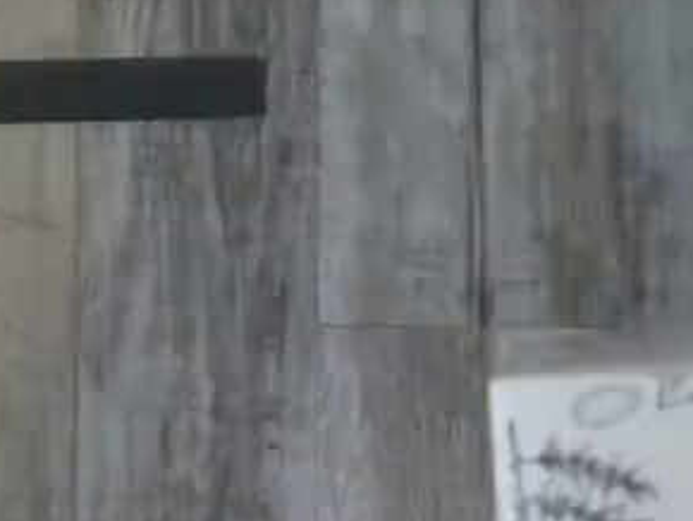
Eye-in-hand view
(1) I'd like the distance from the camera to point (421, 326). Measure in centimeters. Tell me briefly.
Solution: Along the camera's viewing axis, point (421, 326) is 42.8 centimetres out.
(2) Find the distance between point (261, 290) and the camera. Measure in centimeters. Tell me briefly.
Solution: From the viewpoint of this photo, point (261, 290) is 43.3 centimetres away.
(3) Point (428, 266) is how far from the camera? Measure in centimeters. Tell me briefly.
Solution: Point (428, 266) sits 42.8 centimetres from the camera.
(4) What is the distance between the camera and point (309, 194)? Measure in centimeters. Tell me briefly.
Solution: The z-distance from the camera to point (309, 194) is 43.1 centimetres.
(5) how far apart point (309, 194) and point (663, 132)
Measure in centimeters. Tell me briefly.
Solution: Going straight from point (309, 194) to point (663, 132) covers 10.7 centimetres.
